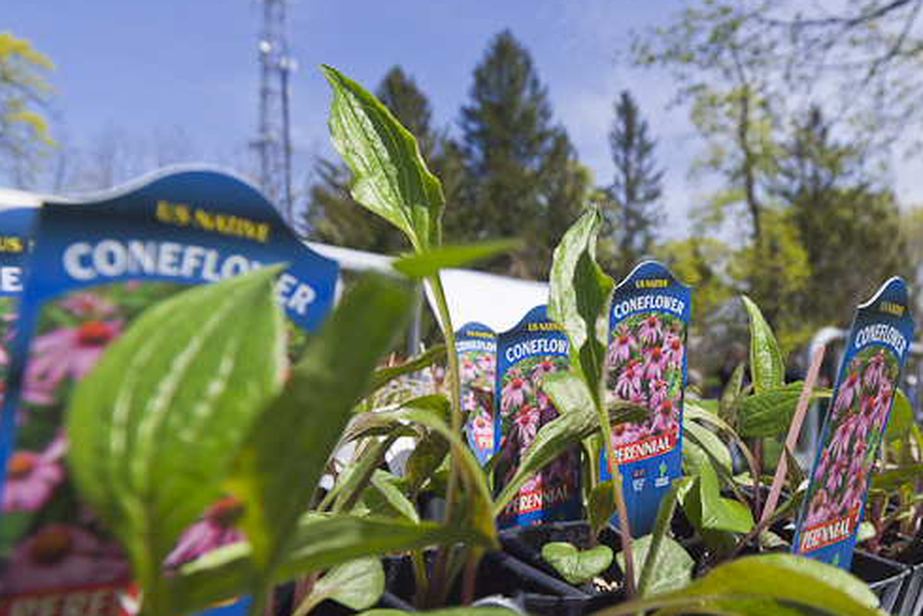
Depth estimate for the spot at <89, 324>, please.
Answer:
From the lens, the spot at <89, 324> is about 7.2 in away.
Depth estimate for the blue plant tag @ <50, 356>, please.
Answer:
From the lens, the blue plant tag @ <50, 356> is about 7.1 in away.
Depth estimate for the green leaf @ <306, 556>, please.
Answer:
From the lens, the green leaf @ <306, 556> is about 7.1 in away.
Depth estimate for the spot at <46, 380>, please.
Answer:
From the lens, the spot at <46, 380> is about 7.1 in away.
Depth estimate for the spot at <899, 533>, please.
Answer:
From the lens, the spot at <899, 533> is about 17.5 in away.
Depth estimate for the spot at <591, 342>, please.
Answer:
From the lens, the spot at <591, 342> is about 10.8 in away.
